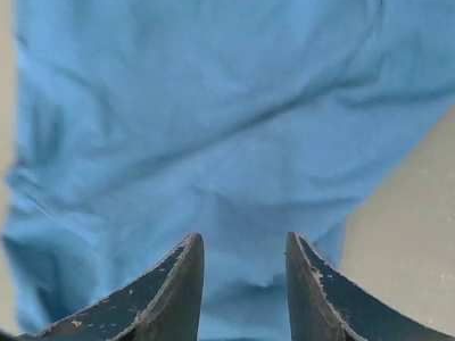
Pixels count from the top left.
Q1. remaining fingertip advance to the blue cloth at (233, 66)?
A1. About 13.5 cm.

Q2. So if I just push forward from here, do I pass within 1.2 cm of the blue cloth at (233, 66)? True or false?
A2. False.

